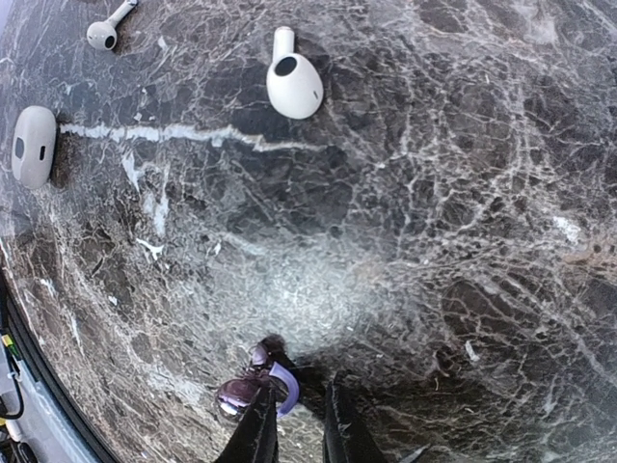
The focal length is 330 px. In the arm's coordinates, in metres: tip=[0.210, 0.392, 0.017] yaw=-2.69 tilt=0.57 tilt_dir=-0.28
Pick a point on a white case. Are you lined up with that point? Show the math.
White case: at (33, 144)
Going straight down, the gripper lands at: (308, 390)
Offset right in the picture ≈ -0.170 m
Offset up in the picture ≈ 0.101 m
Picture right, in the arm's axes = (cos(yaw), sin(yaw)) = (cos(-2.69), sin(-2.69)) = (-0.900, -0.436)
Picture up, in the arm's axes = (-sin(yaw), cos(yaw)) = (0.436, -0.900)
Move = offset right · picture right + offset up · picture up = -0.170 · (-0.900, -0.436) + 0.101 · (0.436, -0.900) = (0.197, -0.017) m
Goal = tip + move = (0.210, 0.392) + (0.197, -0.017) = (0.407, 0.375) m
Length of the move = √(0.197² + (-0.017)²) = 0.198 m
Lined up (within 0.02 m)? 0.198 ≥ 0.02, so no
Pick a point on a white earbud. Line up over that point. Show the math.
White earbud: at (292, 86)
Going straight down, the gripper lands at: (308, 390)
Offset right in the picture ≈ 0.003 m
Offset up in the picture ≈ 0.089 m
Picture right, in the arm's axes = (cos(yaw), sin(yaw)) = (cos(-2.69), sin(-2.69)) = (-0.900, -0.436)
Picture up, in the arm's axes = (-sin(yaw), cos(yaw)) = (0.436, -0.900)
Move = offset right · picture right + offset up · picture up = 0.003 · (-0.900, -0.436) + 0.089 · (0.436, -0.900) = (0.036, -0.081) m
Goal = tip + move = (0.210, 0.392) + (0.036, -0.081) = (0.246, 0.311) m
Length of the move = √(0.036² + (-0.081)²) = 0.089 m
Lined up before the move (within 0.02 m)? 0.089 ≥ 0.02, so no
